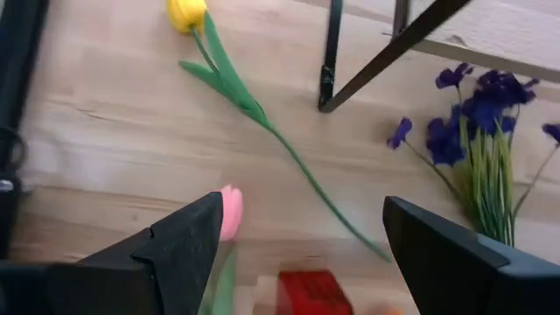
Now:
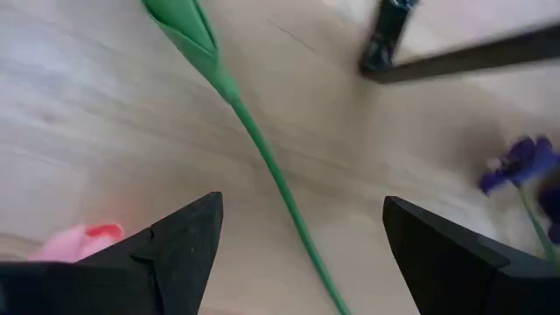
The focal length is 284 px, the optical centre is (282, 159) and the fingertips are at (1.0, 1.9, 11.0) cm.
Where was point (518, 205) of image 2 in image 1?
[412, 151]
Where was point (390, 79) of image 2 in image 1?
[331, 108]
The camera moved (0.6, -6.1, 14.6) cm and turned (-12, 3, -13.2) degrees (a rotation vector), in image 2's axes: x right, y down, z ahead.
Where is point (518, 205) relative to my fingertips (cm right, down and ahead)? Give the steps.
In image 1: (412, 151)
Lens distortion: small
With the camera's turn undone = (412, 151) rotated by (12, -3, 13.2) degrees = (402, 120)
Shift in x = 402 − 518 = -116 px
Pixels from centre = 402 − 282 = 120 px
Depth = (focal length × move right − pixels from centre × move ahead) / shift = (284 × 0.6 − 120 × 14.6) / (-116) = (170.4 − 1752) / (-116) = -1581.6 / (-116) = 13.6 cm
Right of the camera ≈ 11.5 cm
Down from the camera ≈ 2.2 cm
From the fingertips = (right, down, depth) − fingertips = (11.5, 2.2, 13.6) − (1.0, 1.9, 11.0) = (10.5, 0.3, 2.6) cm
Between the fingers? no
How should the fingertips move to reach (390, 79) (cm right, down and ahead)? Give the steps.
In image 1: (331, 108)
Lens distortion: small
With the camera's turn undone = (331, 108) rotated by (12, -3, 13.2) degrees = (336, 56)
Shift in x = 336 − 390 = -54 px
Pixels from centre = 336 − 282 = 54 px
Depth = (focal length × move right − pixels from centre × move ahead) / shift = (284 × 0.6 − 54 × 14.6) / (-54) = (170.4 − 788.4) / (-54) = -618 / (-54) = 11.4 cm
Right of the camera = (x − centre x) × depth / focal length = (390 − 282) × 11.4 / 284 = 4.3 cm
Down from the camera = (y − centre y) × depth / focal length = (79 − 159) × 11.4 / 284 = -3.2 cm
From the fingertips = (right, down, depth) − fingertips = (4.3, -3.2, 11.4) − (1.0, 1.9, 11.0) = (3.3, -5.1, 0.4) cm
Between the fingers? no
